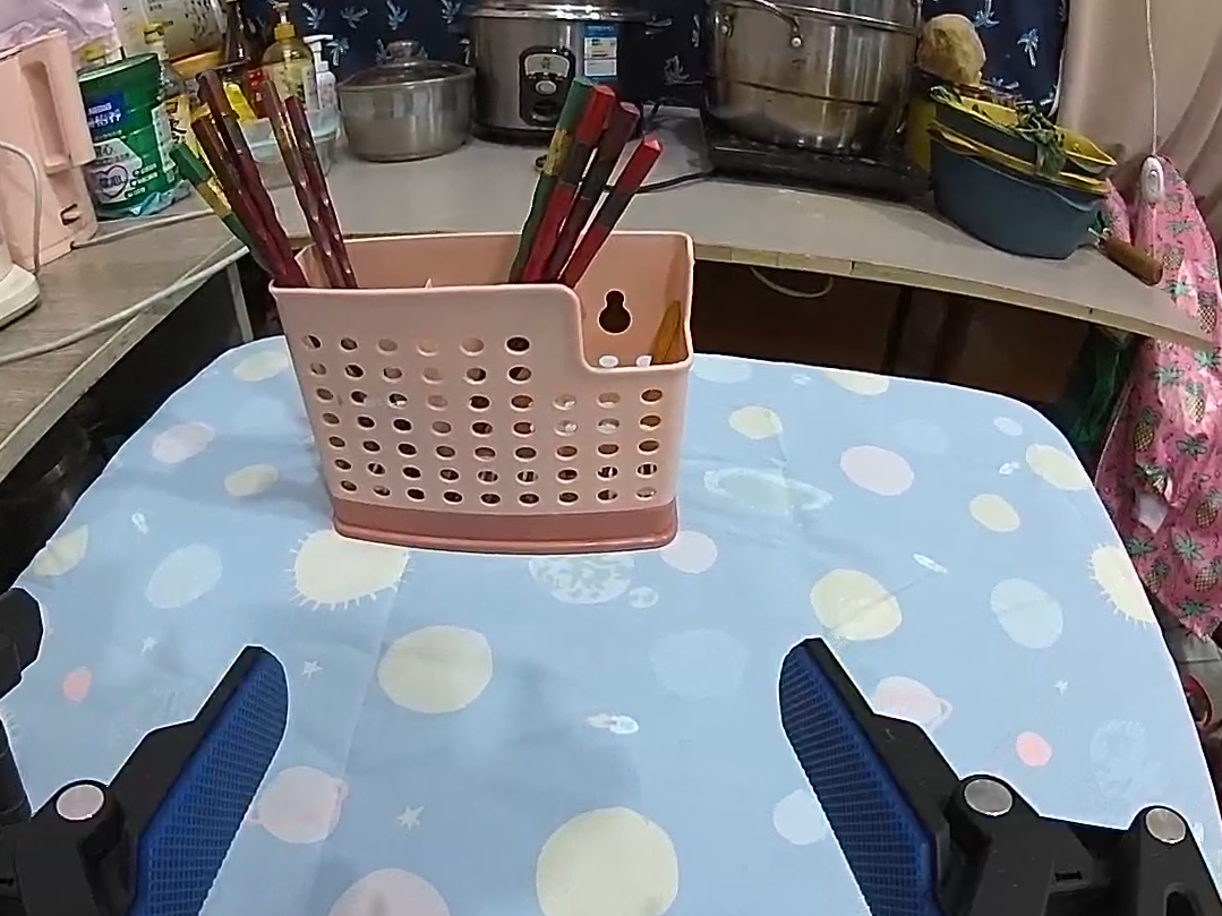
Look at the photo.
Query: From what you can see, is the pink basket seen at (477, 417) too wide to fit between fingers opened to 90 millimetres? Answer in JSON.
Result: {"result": true}
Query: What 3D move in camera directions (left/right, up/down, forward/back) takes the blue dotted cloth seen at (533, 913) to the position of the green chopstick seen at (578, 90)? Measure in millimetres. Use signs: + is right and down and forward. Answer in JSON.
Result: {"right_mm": 16, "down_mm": -292, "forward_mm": 6}
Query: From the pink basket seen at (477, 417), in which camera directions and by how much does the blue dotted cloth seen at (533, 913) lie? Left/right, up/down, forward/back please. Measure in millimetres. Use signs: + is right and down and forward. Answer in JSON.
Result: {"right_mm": 25, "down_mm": 182, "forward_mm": -97}
